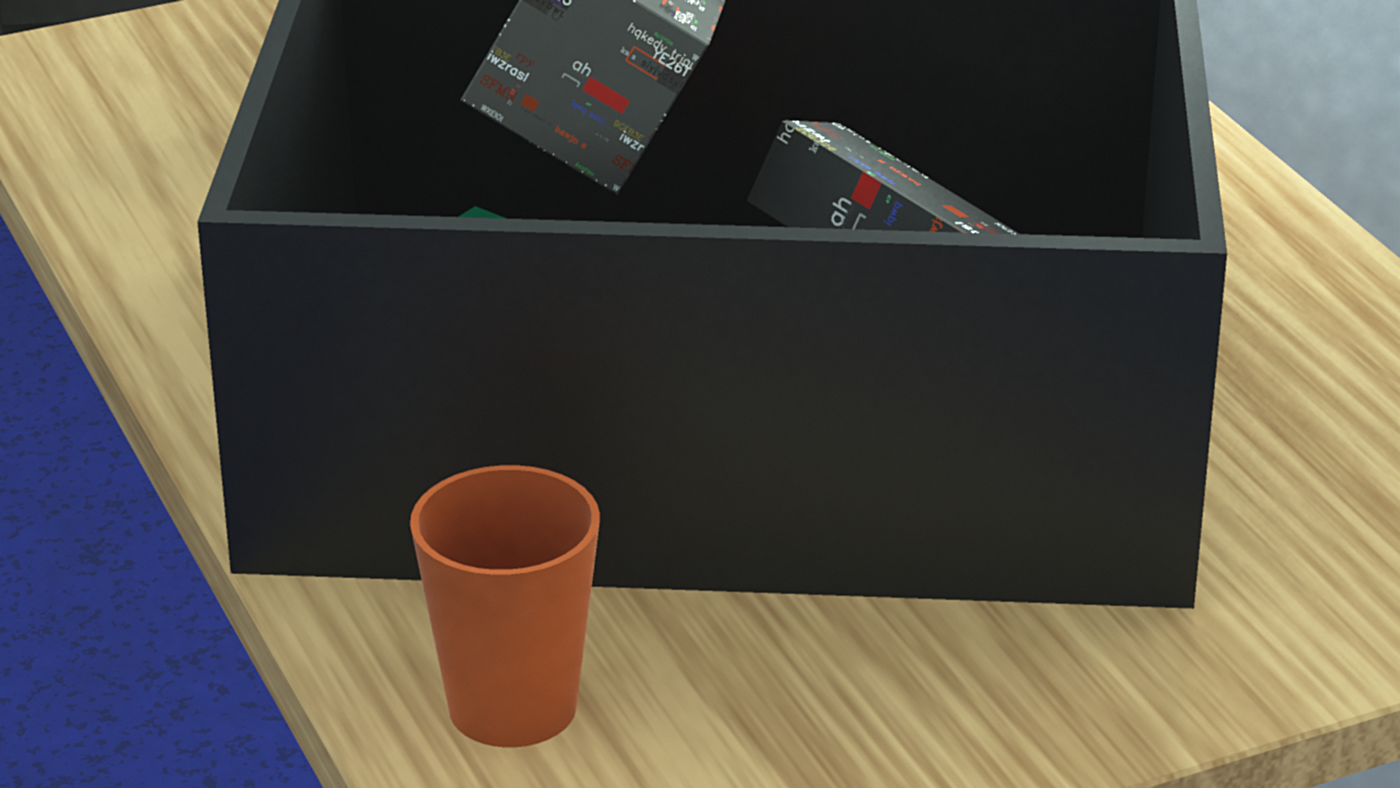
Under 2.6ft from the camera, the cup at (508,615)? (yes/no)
No
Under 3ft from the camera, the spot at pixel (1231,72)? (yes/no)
No
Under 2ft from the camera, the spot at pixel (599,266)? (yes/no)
No
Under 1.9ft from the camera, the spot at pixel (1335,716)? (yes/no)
No
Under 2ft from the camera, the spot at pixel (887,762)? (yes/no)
No
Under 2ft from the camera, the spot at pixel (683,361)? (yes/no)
No
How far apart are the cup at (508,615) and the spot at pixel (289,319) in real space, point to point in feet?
0.5
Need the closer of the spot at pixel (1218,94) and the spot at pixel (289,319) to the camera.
spot at pixel (289,319)
